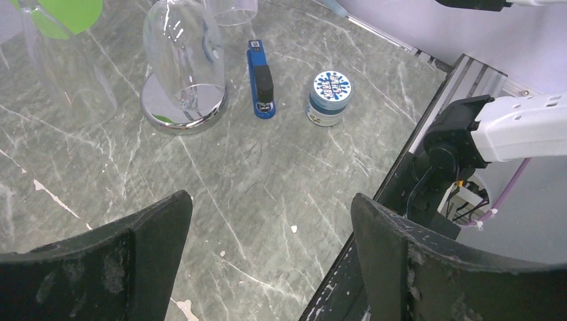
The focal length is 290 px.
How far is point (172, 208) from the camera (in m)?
0.121
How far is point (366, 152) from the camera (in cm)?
47.9
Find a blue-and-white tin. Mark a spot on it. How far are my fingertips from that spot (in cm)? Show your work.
Where the fingertips would meet: pixel (270, 196), depth: about 14.9 cm
Blue-and-white tin: pixel (331, 86), depth: about 44.4 cm
Ahead = object depth - fingertip depth = 44.4 - 14.9 = 29.5 cm
Right of the fingertips: about 8.2 cm
Down from the fingertips: about -13.4 cm
Distance = sqrt(ahead^2 + right^2 + down^2) = sqrt(29.5^2 + 8.2^2 + (-13.4)^2) = 33.4 cm
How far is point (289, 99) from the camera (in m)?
0.513
